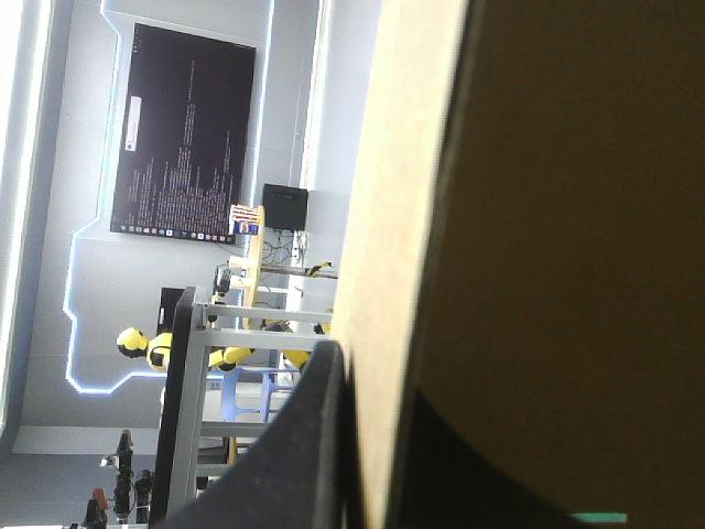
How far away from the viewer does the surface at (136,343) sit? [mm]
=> The depth is 4575 millimeters.
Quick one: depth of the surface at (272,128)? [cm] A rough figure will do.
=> About 583 centimeters.
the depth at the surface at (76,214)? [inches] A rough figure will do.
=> Roughly 213 inches from the viewpoint.
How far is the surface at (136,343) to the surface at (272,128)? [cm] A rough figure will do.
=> I get 259 centimeters.
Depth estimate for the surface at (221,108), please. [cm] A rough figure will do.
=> About 569 centimeters from the camera.
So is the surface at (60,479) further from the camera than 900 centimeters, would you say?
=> no
